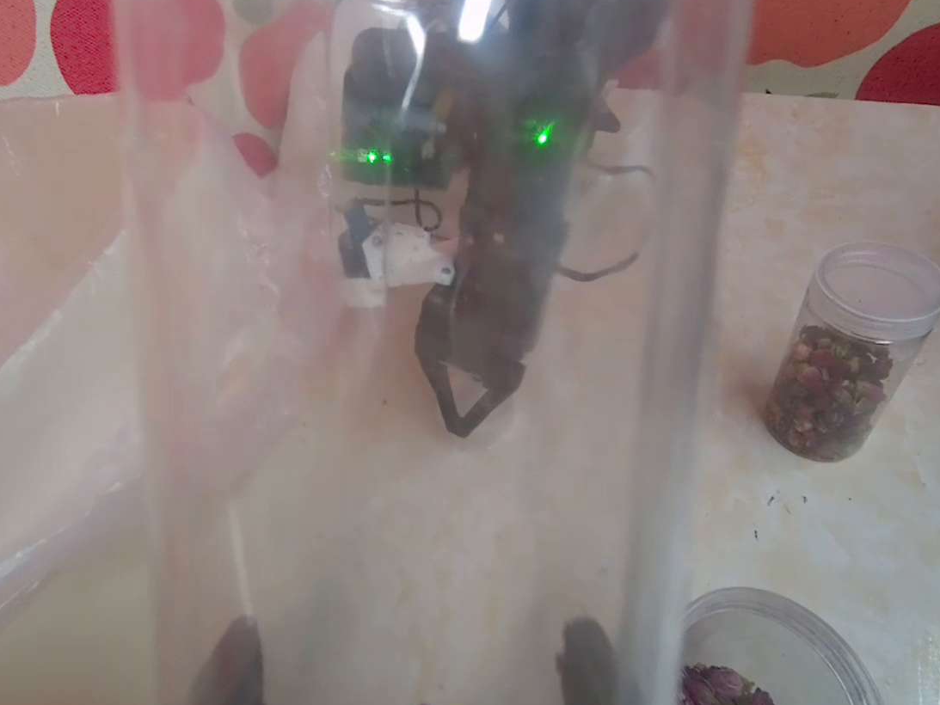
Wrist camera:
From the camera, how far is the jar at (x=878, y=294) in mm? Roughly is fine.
284 millimeters
